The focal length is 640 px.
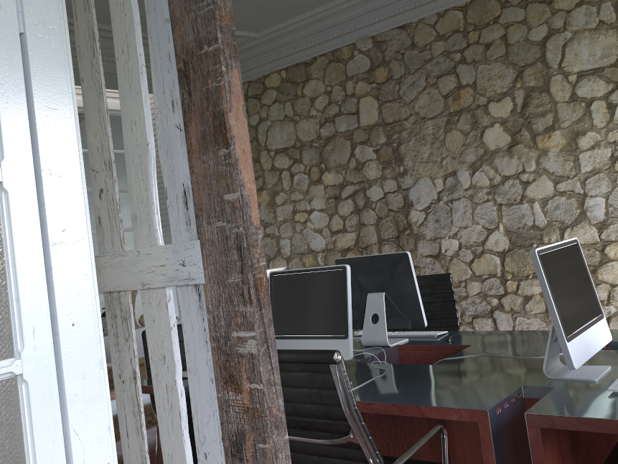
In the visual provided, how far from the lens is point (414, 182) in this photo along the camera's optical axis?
14.9 feet

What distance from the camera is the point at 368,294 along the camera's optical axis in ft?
11.4

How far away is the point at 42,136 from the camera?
1509 millimetres

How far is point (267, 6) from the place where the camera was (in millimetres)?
4398

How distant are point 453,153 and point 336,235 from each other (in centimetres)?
118

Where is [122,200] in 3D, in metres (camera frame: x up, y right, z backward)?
(0.25, -1.51, -5.16)

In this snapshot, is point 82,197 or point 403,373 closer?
point 82,197

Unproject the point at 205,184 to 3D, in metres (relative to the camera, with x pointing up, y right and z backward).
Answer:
(0.13, -0.28, -1.70)

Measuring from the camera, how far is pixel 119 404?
2.03 meters

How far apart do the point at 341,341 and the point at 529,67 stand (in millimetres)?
2273

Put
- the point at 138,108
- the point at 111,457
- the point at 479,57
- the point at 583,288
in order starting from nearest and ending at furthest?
the point at 111,457 → the point at 138,108 → the point at 583,288 → the point at 479,57

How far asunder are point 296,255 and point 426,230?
124 centimetres

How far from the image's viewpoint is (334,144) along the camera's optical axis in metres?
4.98

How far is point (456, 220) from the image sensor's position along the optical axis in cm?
437

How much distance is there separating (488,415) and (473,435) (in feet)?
3.08

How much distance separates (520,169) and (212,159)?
2895mm

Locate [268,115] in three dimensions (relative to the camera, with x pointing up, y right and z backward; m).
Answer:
(1.00, -0.34, -5.39)

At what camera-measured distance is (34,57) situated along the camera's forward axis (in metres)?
1.51

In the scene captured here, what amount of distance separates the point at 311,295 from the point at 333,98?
7.87ft

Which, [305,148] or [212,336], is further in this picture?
[305,148]

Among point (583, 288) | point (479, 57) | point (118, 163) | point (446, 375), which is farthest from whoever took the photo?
point (118, 163)

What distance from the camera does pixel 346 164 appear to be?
492 cm

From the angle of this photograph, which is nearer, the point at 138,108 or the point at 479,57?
the point at 138,108
